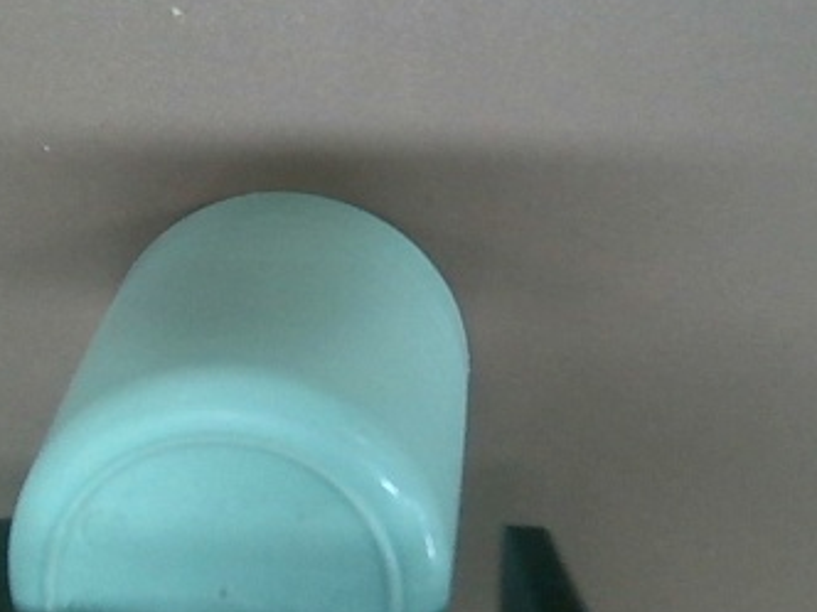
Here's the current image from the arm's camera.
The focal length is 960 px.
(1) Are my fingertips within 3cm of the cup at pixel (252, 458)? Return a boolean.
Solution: False
